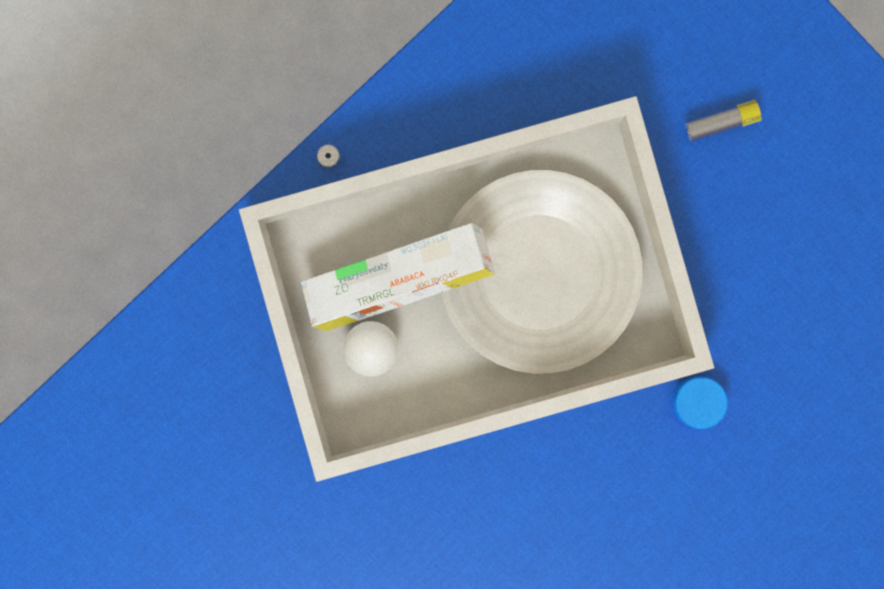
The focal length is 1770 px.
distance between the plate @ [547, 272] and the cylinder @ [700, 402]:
0.2 m
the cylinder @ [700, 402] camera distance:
1.7 m
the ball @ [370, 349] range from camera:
1.6 m
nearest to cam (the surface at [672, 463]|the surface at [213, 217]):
the surface at [672, 463]
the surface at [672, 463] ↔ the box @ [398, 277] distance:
0.3 m
